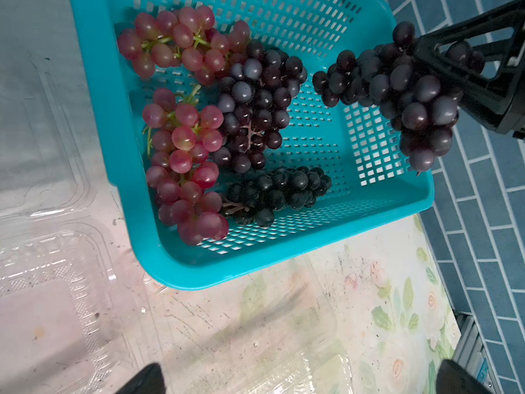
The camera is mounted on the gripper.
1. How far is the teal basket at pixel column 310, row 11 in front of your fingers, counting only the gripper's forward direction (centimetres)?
The approach depth from the fingertips to the teal basket at pixel column 310, row 11 is about 32.5cm.
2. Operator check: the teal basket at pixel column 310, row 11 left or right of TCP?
Measured against the claw, the teal basket at pixel column 310, row 11 lies right.
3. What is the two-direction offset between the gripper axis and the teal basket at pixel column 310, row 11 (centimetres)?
To line the gripper up with the teal basket at pixel column 310, row 11 in its own frame, it should move 1.2cm to the right and 13.3cm up.
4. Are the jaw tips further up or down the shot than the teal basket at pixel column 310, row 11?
In the shot, the jaw tips appear further down.
